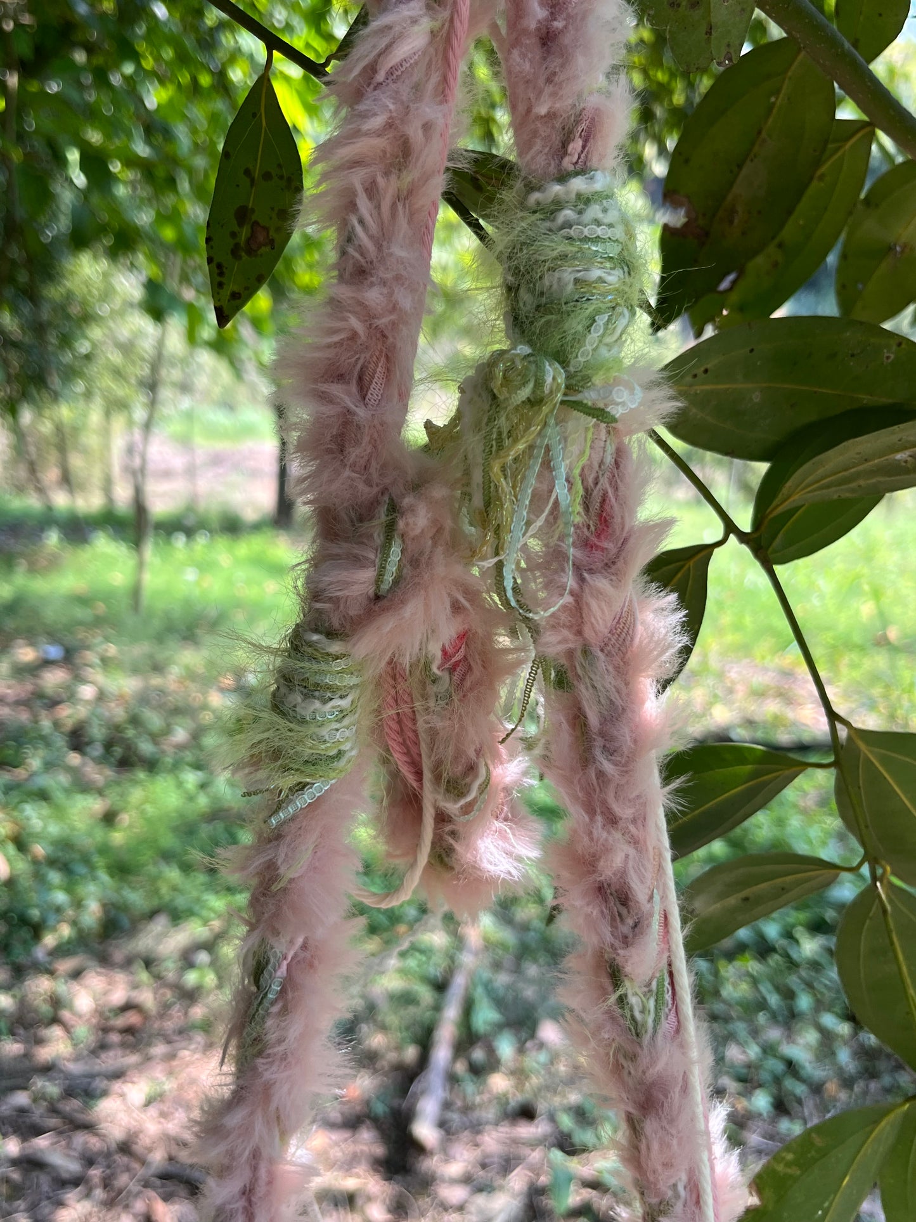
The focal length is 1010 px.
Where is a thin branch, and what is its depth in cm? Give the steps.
Location: (792, 623)
Edges: (652, 429), (876, 876)
Apparent size = √((876 − 652)² + (876 − 429)²) = 500 px
Real size ≈ 20.7 cm
Distance from the camera = focal length × real size ÷ apparent size = 1010 × 20.7 ÷ 500 = 41.8 cm
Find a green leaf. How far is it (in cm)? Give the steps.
Location: (740, 167)
Edges: (665, 324), (799, 50)
Apparent size = √((799 − 665)² + (324 − 50)²) = 305 px
Real size ≈ 13.2 cm
Distance from the camera = focal length × real size ÷ apparent size = 1010 × 13.2 ÷ 305 = 43.7 cm
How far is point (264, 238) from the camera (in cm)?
40.7
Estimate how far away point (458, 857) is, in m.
0.35
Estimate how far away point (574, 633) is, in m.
0.31
